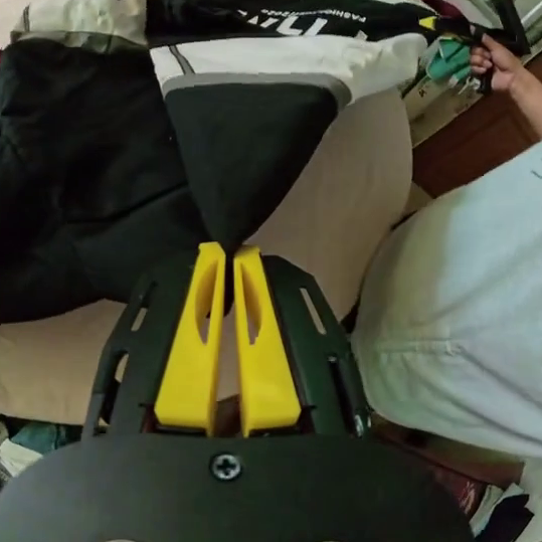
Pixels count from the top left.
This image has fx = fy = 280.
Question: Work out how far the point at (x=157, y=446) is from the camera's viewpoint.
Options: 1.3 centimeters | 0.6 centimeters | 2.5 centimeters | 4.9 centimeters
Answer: 4.9 centimeters

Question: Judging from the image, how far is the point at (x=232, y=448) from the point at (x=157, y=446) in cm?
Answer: 1.5 centimeters

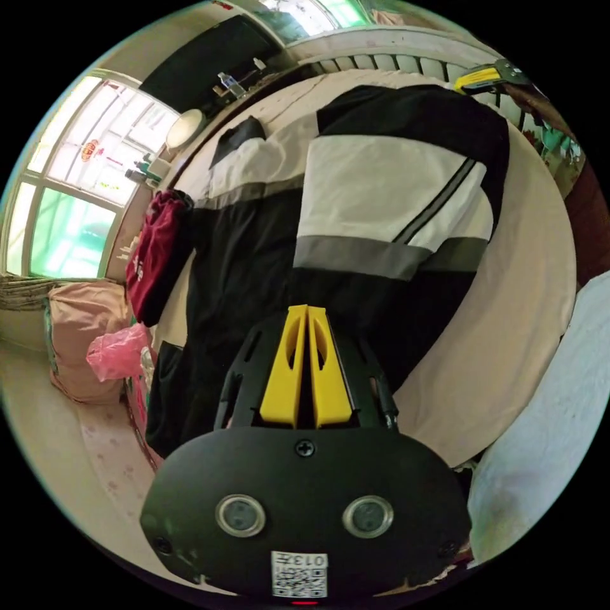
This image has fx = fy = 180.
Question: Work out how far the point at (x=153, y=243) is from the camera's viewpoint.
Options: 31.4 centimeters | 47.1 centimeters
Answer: 31.4 centimeters

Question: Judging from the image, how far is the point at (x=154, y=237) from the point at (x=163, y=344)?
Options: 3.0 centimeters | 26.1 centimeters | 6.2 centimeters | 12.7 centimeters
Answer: 26.1 centimeters

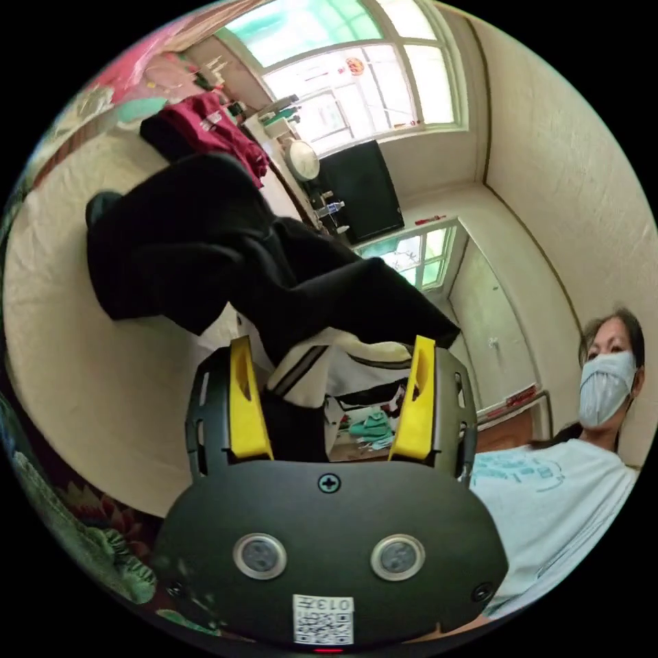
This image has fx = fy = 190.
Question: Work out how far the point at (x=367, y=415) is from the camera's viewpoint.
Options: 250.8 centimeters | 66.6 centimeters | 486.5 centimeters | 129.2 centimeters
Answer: 129.2 centimeters

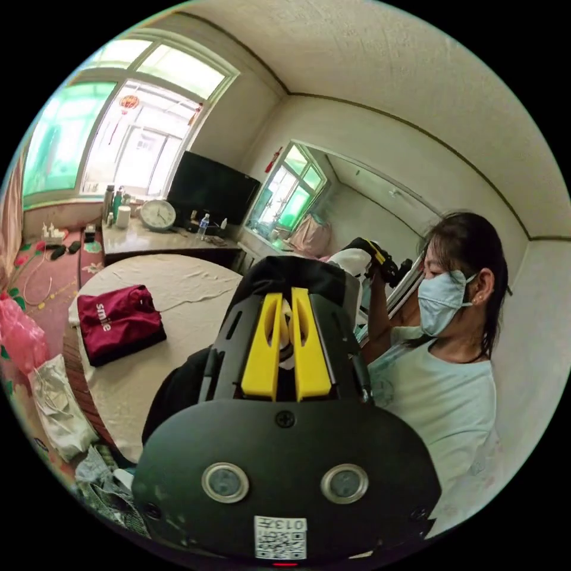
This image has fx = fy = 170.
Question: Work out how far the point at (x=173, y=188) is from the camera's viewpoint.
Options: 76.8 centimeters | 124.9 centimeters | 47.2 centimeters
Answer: 124.9 centimeters

